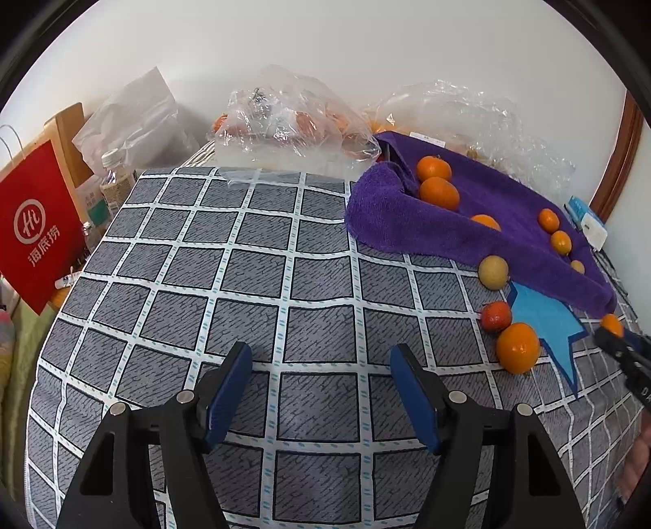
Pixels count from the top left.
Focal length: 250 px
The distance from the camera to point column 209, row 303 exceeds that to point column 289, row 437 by 0.039 m.
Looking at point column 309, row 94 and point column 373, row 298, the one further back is point column 309, row 94.
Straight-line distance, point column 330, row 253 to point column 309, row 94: 0.244 m.
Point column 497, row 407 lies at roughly 0.105 m from the camera.
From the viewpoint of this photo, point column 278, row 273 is 0.153 m away.
